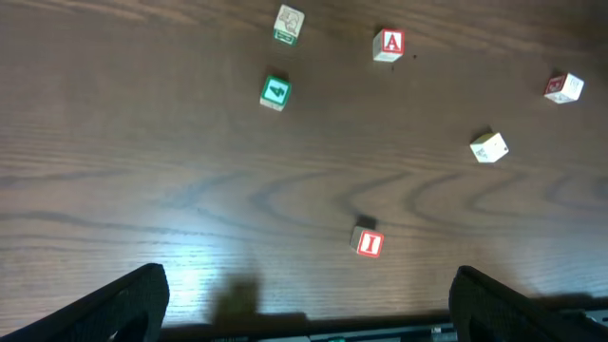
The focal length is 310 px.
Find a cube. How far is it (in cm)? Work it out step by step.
Location: (290, 18)
Endpoints: (275, 20), (301, 29)
Size in pixels = √((301 − 275)² + (29 − 20)²) = 28 px
Real size ≈ 3.1 cm
Depth = focal length × real size ÷ size in pixels = 310 × 3.1 ÷ 28 = 34.3 cm
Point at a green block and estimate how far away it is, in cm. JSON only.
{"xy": [281, 36], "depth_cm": 38.1}
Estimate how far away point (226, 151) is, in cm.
38.6
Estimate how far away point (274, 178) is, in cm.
39.7
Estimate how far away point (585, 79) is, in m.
0.480
